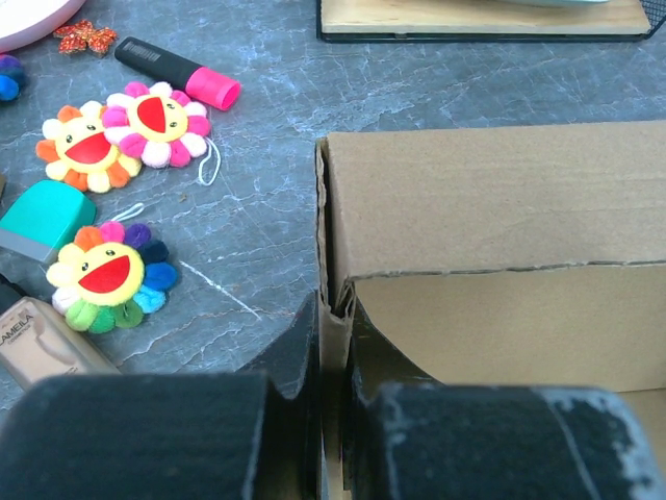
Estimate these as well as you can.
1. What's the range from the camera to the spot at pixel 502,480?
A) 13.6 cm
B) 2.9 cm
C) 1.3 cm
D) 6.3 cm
B
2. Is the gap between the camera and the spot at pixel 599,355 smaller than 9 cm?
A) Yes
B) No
B
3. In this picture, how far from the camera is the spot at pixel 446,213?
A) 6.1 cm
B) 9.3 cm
B
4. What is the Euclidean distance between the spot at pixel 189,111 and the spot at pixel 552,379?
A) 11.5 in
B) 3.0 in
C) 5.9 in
A
